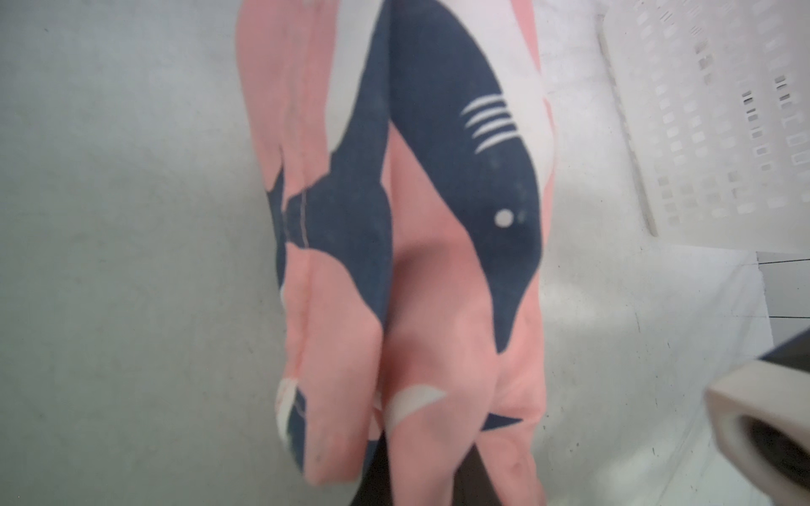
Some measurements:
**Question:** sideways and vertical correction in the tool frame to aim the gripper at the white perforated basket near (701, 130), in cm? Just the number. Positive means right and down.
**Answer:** [21.5, -6.9]

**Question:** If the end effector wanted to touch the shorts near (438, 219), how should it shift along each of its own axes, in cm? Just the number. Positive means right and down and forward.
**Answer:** [0.7, -6.3, 0.3]

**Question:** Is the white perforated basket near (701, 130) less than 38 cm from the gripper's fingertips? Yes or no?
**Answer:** yes

